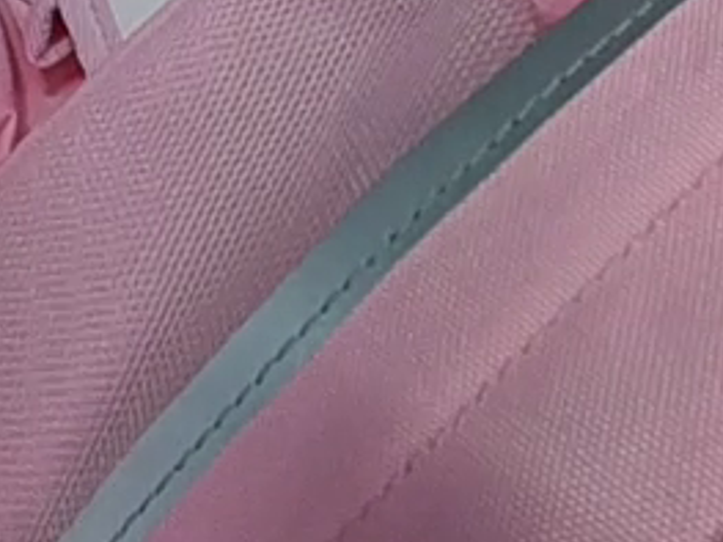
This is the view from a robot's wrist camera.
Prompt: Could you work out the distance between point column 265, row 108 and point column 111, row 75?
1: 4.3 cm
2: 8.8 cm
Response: 1: 4.3 cm

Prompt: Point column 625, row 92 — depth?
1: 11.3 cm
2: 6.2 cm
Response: 1: 11.3 cm

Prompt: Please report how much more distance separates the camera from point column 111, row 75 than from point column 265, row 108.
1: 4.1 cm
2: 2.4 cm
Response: 2: 2.4 cm

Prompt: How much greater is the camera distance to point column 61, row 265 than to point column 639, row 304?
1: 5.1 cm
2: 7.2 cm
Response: 1: 5.1 cm

